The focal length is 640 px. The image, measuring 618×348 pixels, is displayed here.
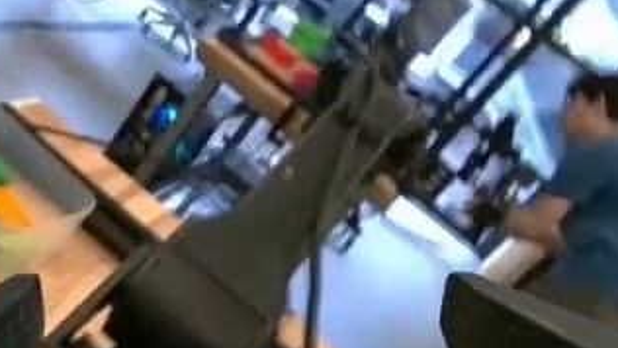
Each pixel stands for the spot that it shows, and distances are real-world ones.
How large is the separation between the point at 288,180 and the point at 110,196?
0.527 meters

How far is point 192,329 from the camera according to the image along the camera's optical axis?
26.1 centimetres

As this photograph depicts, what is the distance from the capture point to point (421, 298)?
3.856 meters

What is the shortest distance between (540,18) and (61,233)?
412.7 centimetres

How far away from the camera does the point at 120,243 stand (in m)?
0.738

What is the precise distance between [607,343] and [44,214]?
697 mm

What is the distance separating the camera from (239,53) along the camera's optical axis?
2.182m

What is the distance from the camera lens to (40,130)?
2.757ft

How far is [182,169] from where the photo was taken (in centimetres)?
273.0

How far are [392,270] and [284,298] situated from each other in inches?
146.66

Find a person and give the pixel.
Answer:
[601, 227]

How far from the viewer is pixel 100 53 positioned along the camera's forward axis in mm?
3770

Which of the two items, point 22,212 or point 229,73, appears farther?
point 229,73

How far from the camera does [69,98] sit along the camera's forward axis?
9.872ft

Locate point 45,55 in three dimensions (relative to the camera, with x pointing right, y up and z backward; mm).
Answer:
(-1414, 640, -3237)

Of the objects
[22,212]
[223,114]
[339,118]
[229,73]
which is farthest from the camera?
[223,114]

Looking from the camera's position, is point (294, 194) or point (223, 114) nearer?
point (294, 194)

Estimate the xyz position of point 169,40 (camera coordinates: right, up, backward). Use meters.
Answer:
(-1.040, 0.987, -4.597)
